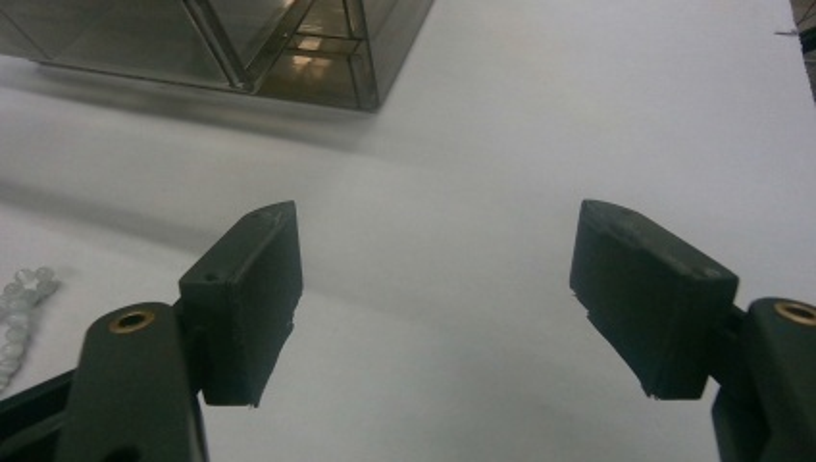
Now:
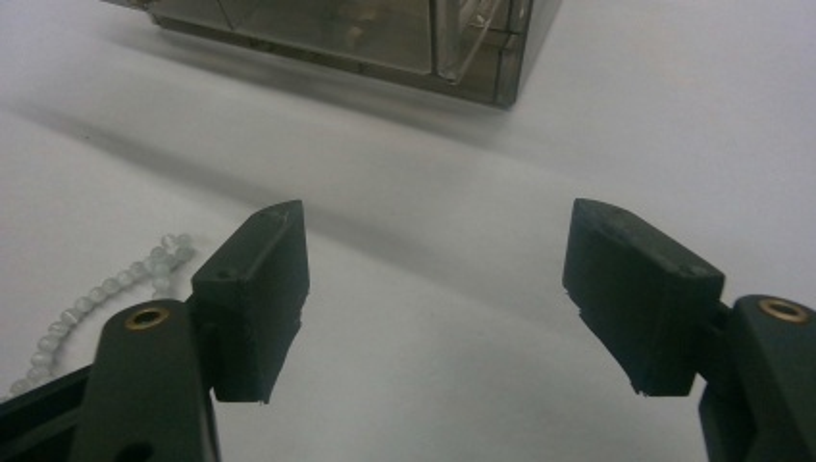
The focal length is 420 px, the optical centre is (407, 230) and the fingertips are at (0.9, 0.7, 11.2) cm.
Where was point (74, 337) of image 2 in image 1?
out of view
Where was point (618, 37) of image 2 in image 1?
[485, 35]
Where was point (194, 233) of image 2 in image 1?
[56, 266]
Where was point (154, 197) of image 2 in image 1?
[21, 234]
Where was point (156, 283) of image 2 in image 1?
[11, 320]
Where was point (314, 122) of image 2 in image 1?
[189, 143]
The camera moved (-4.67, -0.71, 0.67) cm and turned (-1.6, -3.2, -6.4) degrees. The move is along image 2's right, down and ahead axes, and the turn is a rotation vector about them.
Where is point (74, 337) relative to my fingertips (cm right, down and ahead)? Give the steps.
In image 1: out of view, so can't triangulate
Depth ≈ 15.5 cm
Right of the camera = (x - centre x) * depth / focal length = (74 - 407) * 15.5 / 420 = -12.3 cm
Down from the camera = (y - centre y) * depth / focal length = (337 - 230) * 15.5 / 420 = 3.9 cm
From the fingertips = (right, down, depth) - fingertips = (-12.3, 3.9, 15.5) - (0.9, 0.7, 11.2) = (-13.2, 3.2, 4.3) cm
Between the fingers? no
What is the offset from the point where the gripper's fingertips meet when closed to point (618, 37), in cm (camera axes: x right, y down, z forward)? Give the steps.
In image 1: (485, 35)
Lens distortion: small
With the camera's turn undone = (485, 35) rotated by (1.6, 3.2, 6.4) degrees = (533, 29)
Shift in x = 533 - 618 = -85 px
Pixels from centre = 533 - 407 = 126 px
Depth = (focal length * move right - pixels from centre * move ahead) / shift = (420 * (-4.67) - 126 * 0.67) / (-85) = (-1961.4 - 84.42) / (-85) = -2045.82 / (-85) = 24.1 cm
Right of the camera ≈ 12.3 cm
Down from the camera ≈ -11.2 cm
From the fingertips = (right, down, depth) - fingertips = (12.3, -11.2, 24.1) - (0.9, 0.7, 11.2) = (11.4, -11.9, 12.9) cm
Between the fingers? no
